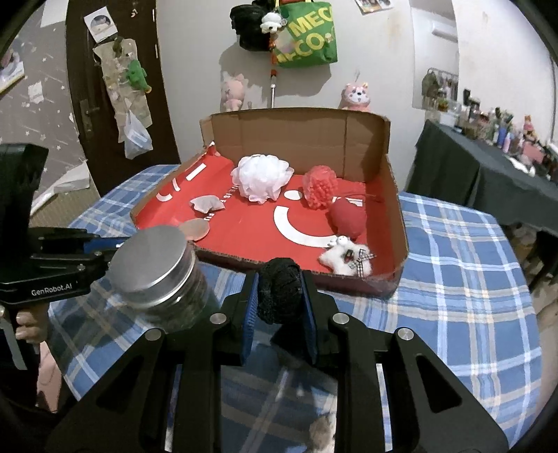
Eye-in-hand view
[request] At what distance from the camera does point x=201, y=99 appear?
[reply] 131.8 centimetres.
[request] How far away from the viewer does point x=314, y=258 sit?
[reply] About 25.7 centimetres.
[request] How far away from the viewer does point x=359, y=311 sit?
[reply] The depth is 19.5 centimetres.
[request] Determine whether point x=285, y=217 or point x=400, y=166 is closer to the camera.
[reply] Point x=285, y=217 is in front.
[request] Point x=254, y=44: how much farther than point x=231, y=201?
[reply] Looks like 49.0 centimetres.
